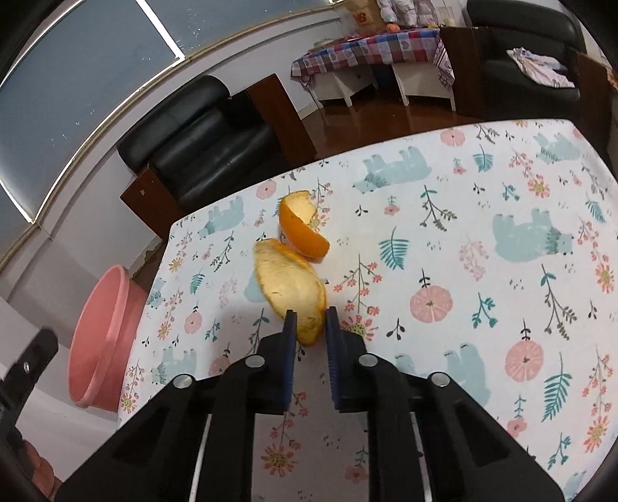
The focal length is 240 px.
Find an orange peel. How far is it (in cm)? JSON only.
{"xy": [288, 281], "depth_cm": 13.4}
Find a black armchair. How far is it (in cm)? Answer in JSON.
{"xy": [207, 143], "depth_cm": 119.5}
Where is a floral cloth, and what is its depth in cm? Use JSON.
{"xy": [471, 258], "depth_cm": 11.1}
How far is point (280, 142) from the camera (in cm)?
106.3
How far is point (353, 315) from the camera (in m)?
0.126
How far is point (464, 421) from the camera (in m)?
0.046
